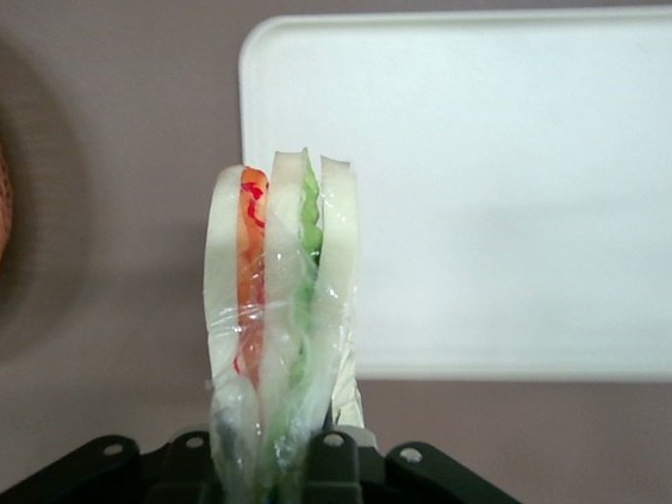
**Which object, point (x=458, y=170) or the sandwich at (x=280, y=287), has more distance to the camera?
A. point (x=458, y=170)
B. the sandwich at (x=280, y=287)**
A. point (x=458, y=170)

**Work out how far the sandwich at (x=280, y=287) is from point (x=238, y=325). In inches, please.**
0.7 inches

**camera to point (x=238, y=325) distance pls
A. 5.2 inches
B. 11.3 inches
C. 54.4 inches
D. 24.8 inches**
A. 5.2 inches

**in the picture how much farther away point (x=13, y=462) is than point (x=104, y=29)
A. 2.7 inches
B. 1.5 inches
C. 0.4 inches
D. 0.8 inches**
A. 2.7 inches

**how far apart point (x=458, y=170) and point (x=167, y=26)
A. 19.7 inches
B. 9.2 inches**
B. 9.2 inches

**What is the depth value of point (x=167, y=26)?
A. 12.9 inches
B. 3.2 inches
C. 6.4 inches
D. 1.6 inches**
A. 12.9 inches

